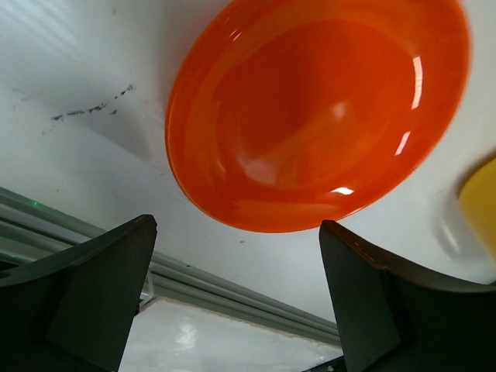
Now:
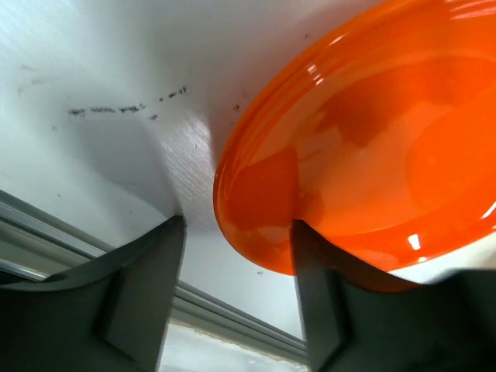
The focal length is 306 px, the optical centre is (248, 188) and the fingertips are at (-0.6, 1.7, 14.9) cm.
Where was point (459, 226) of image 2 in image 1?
[384, 168]
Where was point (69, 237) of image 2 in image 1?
[58, 227]
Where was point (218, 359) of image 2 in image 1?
[233, 342]
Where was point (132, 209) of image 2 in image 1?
[116, 194]
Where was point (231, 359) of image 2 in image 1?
[245, 339]
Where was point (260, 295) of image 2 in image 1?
[251, 266]
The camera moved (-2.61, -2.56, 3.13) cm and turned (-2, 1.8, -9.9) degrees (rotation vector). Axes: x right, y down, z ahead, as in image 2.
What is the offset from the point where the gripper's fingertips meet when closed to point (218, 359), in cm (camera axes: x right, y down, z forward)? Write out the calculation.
Same point in image 1: (233, 342)
Lens distortion: small
With the camera's turn undone = (233, 342) rotated by (2, -1.8, 9.9) degrees = (199, 324)
Disparity in y = 324 - 359 = -35 px
Pixels from centre = 324 - 188 = 136 px
Depth = (focal length * move down - pixels from centre * move ahead) / disparity = (306 * (-2.56) - 136 * 3.13) / (-35) = (-783.36 - 425.68) / (-35) = -1209.04 / (-35) = 34.5 cm
Right of the camera: about -3.4 cm
Down from the camera: about 19.5 cm
Offset = (right, down, depth) - fingertips = (-3.4, 19.5, 34.5) - (-0.6, 1.7, 14.9) = (-2.8, 17.8, 19.6) cm
Is that point where the fingertips would close? no
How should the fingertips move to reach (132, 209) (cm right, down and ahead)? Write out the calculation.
Same point in image 1: (116, 194)
Lens distortion: small
With the camera's turn undone = (116, 194) rotated by (2, -1.8, 9.9) degrees = (106, 159)
Disparity in y = 159 - 209 = -50 px
Pixels from centre = 159 - 188 = -29 px
Depth = (focal length * move down - pixels from centre * move ahead) / disparity = (306 * (-2.56) - (-29) * 3.13) / (-50) = (-783.36 - (-90.77)) / (-50) = -692.59 / (-50) = 13.9 cm
Right of the camera = (x - centre x) * depth / focal length = (132 - 248) * 13.9 / 306 = -5.3 cm
Down from the camera = (y - centre y) * depth / focal length = (209 - 188) * 13.9 / 306 = 1.0 cm
Offset = (right, down, depth) - fingertips = (-5.3, 1.0, 13.9) - (-0.6, 1.7, 14.9) = (-4.7, -0.7, -1.0) cm
Is that point where the fingertips would close? maybe
